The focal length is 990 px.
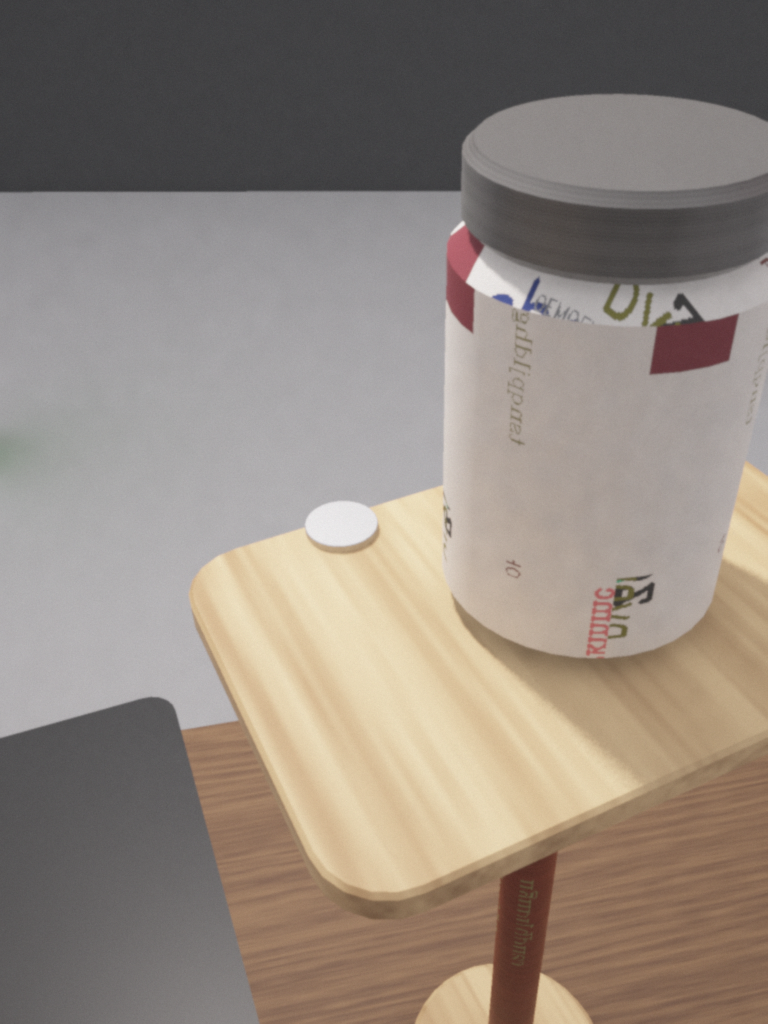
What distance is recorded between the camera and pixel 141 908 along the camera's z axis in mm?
421

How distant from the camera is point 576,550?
0.185 metres

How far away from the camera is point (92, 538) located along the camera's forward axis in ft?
6.343

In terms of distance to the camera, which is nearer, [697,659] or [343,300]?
[697,659]

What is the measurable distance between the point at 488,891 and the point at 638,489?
29.9 centimetres

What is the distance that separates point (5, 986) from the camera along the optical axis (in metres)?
0.396

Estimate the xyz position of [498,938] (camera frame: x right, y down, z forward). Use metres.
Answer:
(0.036, 0.133, 0.309)

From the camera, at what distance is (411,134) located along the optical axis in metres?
3.292

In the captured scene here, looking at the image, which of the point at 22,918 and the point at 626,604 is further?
the point at 22,918

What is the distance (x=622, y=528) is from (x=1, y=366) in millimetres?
2548

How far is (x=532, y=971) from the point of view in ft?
1.026

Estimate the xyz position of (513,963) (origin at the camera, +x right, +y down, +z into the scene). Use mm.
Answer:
(40, 141, 309)

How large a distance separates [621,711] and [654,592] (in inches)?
1.00

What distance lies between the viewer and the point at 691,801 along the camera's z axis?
18.01 inches

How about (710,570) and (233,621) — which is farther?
(233,621)

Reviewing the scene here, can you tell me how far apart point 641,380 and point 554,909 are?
0.319 m

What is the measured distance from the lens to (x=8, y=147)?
3.402m
